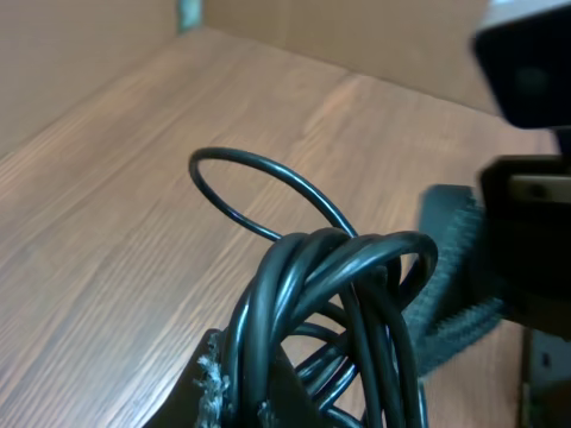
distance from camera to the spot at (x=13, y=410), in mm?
347 mm
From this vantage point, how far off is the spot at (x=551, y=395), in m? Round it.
0.39 m
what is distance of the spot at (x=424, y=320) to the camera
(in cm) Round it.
15 cm
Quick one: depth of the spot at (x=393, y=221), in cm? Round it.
57 cm
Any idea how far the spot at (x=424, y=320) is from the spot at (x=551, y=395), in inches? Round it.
13 in
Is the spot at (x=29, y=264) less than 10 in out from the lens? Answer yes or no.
No
